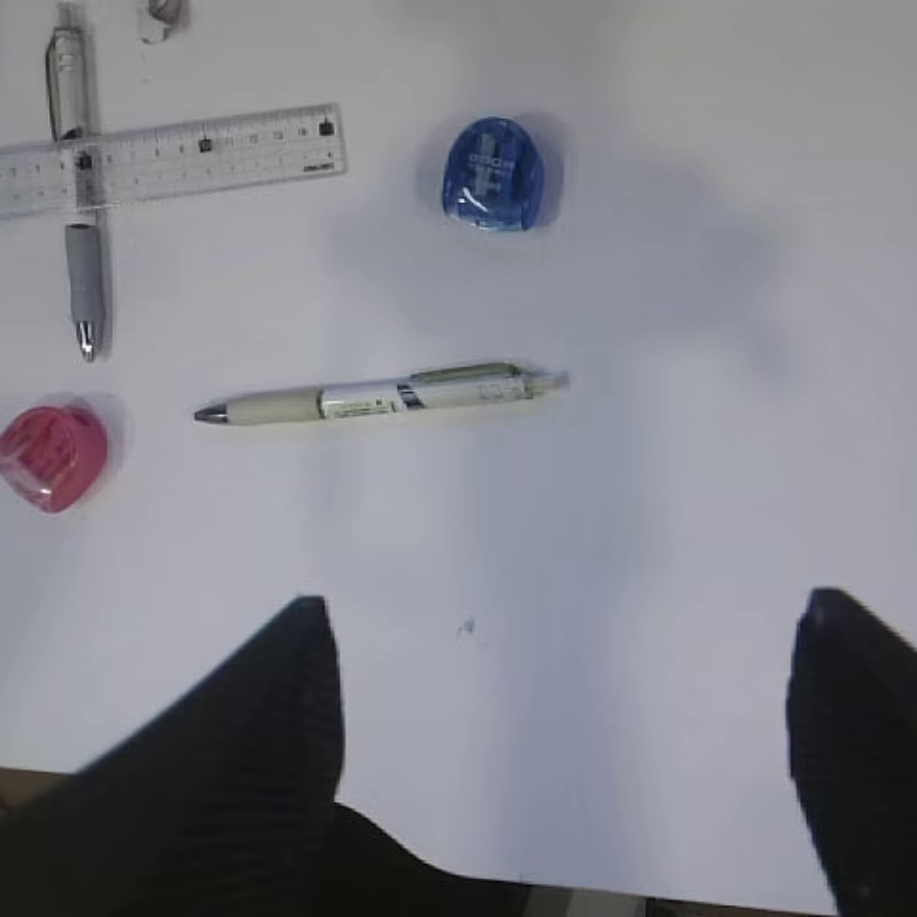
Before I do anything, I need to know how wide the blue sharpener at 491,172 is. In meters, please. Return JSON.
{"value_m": 0.038}

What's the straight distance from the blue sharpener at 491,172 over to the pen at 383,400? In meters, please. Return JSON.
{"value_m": 0.097}

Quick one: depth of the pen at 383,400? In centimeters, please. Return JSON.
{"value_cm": 36.7}

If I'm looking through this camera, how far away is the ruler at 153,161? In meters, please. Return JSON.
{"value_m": 0.391}

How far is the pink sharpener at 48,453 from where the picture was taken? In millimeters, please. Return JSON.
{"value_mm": 378}

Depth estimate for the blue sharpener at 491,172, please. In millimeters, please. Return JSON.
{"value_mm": 354}

